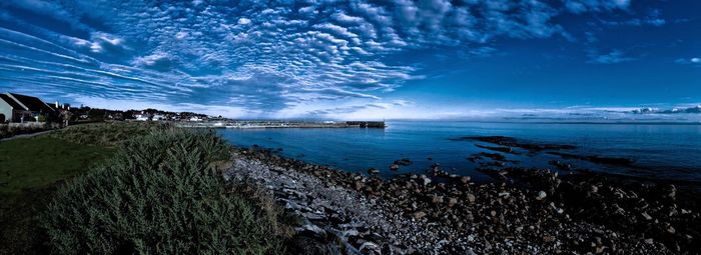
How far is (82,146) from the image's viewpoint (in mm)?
22641

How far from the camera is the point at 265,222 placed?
543 centimetres

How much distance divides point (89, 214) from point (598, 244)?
13512 mm

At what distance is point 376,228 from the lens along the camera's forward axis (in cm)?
930

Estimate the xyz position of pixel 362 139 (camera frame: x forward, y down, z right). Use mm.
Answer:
(58250, 2276, 2182)

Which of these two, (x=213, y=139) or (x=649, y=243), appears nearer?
(x=649, y=243)

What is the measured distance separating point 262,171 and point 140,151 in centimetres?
765

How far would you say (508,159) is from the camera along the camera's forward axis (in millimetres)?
31594

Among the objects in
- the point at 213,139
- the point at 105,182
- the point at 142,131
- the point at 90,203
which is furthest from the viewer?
the point at 142,131

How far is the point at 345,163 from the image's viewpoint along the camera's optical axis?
28000 mm

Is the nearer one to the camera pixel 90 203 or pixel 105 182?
pixel 90 203

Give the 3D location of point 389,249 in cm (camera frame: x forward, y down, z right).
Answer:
(721, 287, 90)

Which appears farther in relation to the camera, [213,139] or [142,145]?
[213,139]

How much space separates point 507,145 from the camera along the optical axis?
4788 centimetres

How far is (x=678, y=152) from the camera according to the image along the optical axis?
34.7 m

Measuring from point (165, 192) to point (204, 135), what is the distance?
361 inches

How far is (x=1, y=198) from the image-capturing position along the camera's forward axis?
29.7 ft

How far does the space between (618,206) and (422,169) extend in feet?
41.3

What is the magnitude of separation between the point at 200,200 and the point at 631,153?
44.8m

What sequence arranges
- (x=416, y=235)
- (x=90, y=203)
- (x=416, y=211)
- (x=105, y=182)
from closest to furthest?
(x=90, y=203) < (x=105, y=182) < (x=416, y=235) < (x=416, y=211)

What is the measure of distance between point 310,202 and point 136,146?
22.3 ft

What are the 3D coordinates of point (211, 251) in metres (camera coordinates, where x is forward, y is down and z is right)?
(4.45, 1.80, -2.01)

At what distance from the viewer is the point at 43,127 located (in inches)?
1559
